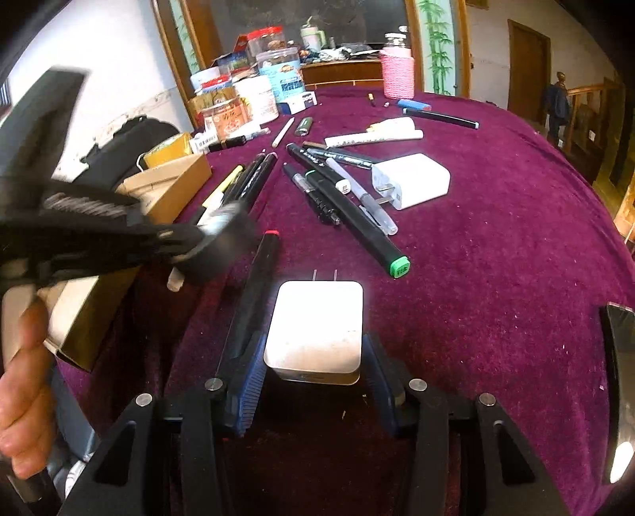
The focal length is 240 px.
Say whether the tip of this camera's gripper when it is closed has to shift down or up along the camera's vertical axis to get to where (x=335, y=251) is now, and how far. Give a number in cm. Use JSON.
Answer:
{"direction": "up", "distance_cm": 5.2}

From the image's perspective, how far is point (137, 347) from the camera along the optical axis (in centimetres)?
14.4

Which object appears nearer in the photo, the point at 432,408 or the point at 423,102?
the point at 432,408

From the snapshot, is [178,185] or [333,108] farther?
[333,108]

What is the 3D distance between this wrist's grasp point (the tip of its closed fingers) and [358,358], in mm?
33

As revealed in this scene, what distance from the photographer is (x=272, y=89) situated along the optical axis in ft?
1.445

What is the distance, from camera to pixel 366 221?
0.560 ft

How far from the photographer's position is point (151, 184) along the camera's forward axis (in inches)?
12.88

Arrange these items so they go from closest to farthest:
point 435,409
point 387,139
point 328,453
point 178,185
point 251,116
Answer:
point 435,409 < point 328,453 < point 178,185 < point 387,139 < point 251,116

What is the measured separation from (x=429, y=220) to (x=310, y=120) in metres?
0.317

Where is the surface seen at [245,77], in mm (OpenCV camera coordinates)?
(-405, -1150, 1049)

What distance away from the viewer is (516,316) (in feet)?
0.375

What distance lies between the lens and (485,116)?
36.6 cm

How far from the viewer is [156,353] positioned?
14.0cm

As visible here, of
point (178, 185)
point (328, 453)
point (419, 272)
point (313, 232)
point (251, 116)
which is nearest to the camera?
point (328, 453)

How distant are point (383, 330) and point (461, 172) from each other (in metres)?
0.214

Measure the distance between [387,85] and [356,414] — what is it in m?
0.655

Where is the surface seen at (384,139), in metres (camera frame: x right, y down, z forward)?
(0.096, -0.183, 0.286)

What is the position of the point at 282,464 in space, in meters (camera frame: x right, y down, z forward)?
(-0.015, 0.094, 0.092)

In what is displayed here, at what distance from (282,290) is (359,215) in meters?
0.087

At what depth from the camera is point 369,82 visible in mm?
926

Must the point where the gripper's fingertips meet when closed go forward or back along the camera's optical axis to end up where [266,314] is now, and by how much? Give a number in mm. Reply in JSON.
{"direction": "forward", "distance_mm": 22}

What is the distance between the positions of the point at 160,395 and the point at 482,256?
0.799ft

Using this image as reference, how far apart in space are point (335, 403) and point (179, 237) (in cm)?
12.2

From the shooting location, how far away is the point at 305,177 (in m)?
0.234

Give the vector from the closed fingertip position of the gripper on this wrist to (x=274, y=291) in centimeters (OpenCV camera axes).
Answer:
(-2.7, -2.4, 3.3)
